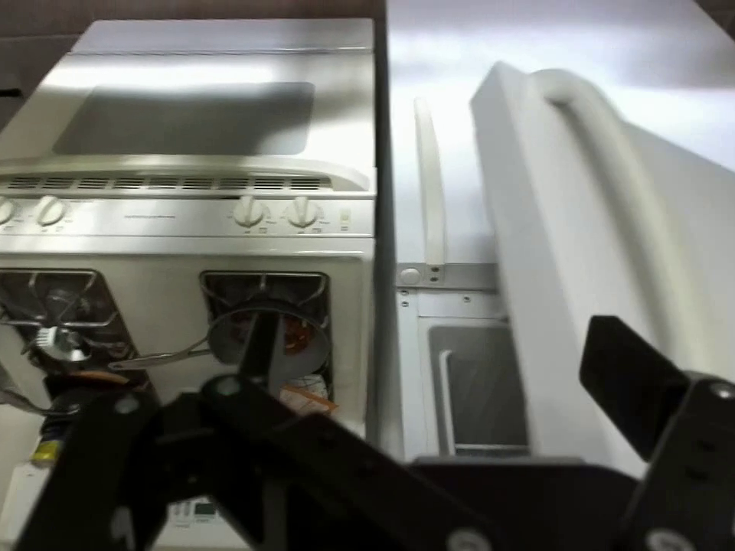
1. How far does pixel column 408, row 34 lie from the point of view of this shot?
123.1 centimetres.
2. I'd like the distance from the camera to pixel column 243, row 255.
88.5 centimetres.
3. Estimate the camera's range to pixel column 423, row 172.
85.7 centimetres.
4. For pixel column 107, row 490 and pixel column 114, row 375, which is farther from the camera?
Pixel column 114, row 375.
